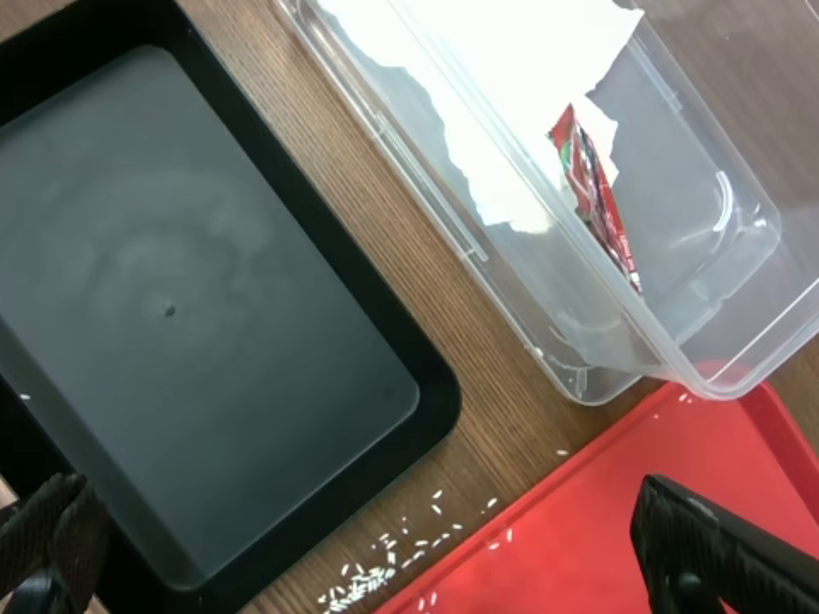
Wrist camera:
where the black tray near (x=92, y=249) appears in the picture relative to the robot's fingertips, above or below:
above
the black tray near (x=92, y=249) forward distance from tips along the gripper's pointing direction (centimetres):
20
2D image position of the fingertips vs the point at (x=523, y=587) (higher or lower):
higher
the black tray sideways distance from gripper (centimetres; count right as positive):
-14
